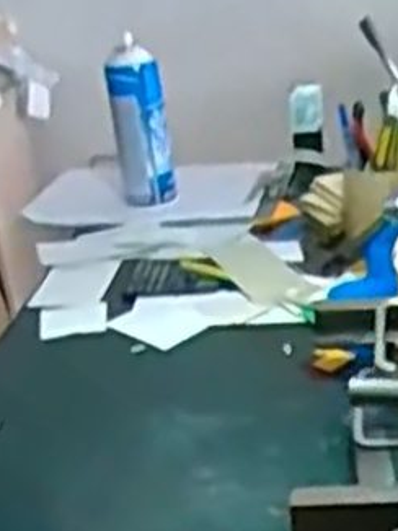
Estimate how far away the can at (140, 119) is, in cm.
133.1
